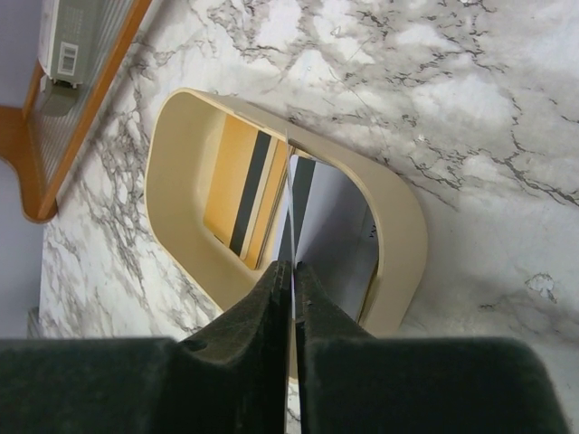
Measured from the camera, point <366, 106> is 19 cm away.
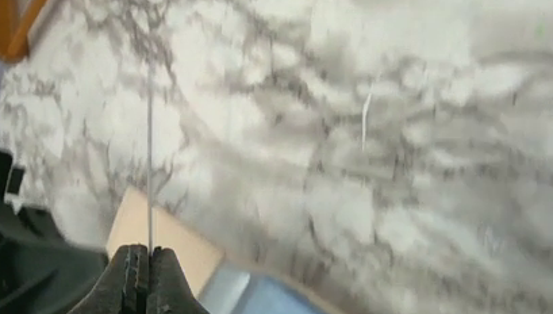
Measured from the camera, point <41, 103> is 57 cm away.
